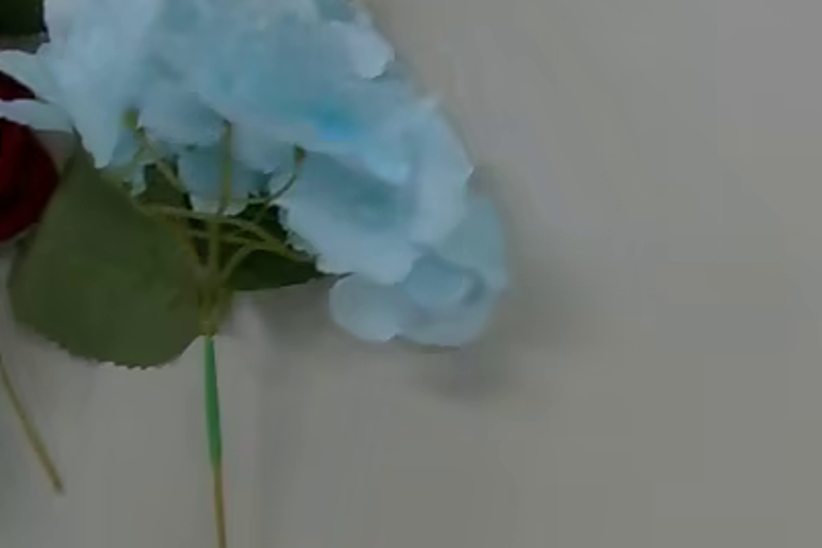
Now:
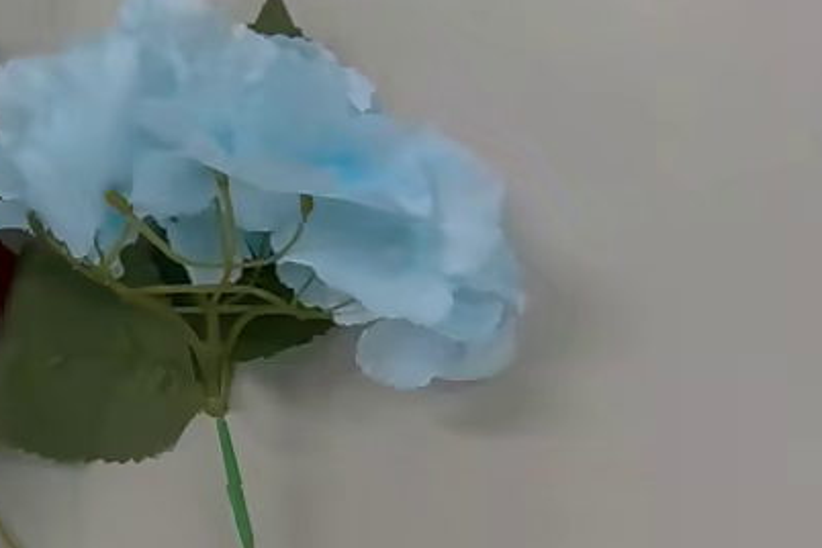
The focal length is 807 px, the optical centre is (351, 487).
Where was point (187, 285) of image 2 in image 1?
[188, 210]
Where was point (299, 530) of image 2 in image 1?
[269, 455]
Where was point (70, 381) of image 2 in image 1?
[94, 282]
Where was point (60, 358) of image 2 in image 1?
[88, 260]
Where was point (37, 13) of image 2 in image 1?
out of view
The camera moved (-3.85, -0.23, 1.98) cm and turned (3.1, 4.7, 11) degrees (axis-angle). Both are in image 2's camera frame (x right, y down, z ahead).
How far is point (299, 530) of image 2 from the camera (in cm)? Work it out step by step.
Same point in image 1: (269, 455)
Lens distortion: small
Corrected for the turn = (269, 455) rotated by (-3.1, -4.7, -11) degrees = (201, 521)
Shift in x = 201 − 299 = -98 px
Pixels from centre = 201 − 351 = -150 px
Depth = (focal length × move right − pixels from centre × move ahead) / shift = (807 × (-3.85) − (-150) × 1.98) / (-98) = (-3106.95 − (-297)) / (-98) = -2809.95 / (-98) = 28.7 cm
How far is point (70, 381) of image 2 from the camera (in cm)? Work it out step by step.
Same point in image 1: (94, 282)
Lens distortion: small
Corrected for the turn = (94, 282) rotated by (-3.1, -4.7, -11) degrees = (-9, 382)
Shift in x = -9 − 70 = -79 px
Pixels from centre = -9 − 351 = -360 px
Depth = (focal length × move right − pixels from centre × move ahead) / shift = (807 × (-3.85) − (-360) × 1.98) / (-79) = (-3106.95 − (-712.8)) / (-79) = -2394.15 / (-79) = 30.3 cm
